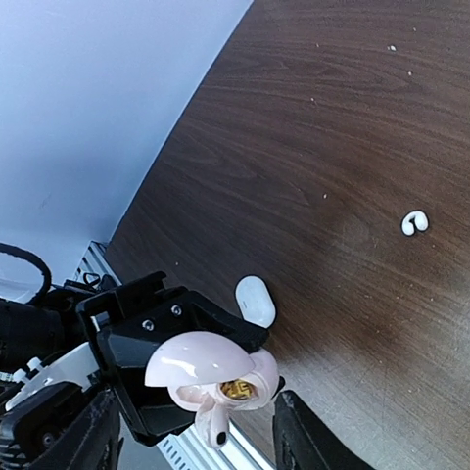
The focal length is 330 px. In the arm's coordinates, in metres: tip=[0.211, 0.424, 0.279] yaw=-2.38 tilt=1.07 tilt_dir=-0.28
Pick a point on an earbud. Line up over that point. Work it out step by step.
Earbud: pixel (417, 220)
Where the gripper would land: (254, 403)
Offset right in the picture ≈ 0.065 m
Offset up in the picture ≈ 0.138 m
Picture right, in the arm's axes = (cos(yaw), sin(yaw)) = (cos(-2.38), sin(-2.38)) = (-0.724, -0.690)
Picture up, in the arm's axes = (-sin(yaw), cos(yaw)) = (0.690, -0.724)
Move = offset right · picture right + offset up · picture up = 0.065 · (-0.724, -0.690) + 0.138 · (0.690, -0.724) = (0.048, -0.145) m
Target = tip + move = (0.211, 0.424) + (0.048, -0.145) = (0.259, 0.279) m
Distance to move = √(0.048² + (-0.145)²) = 0.153 m
Lined up already (within 0.02 m)? 0.153 ≥ 0.02, so no
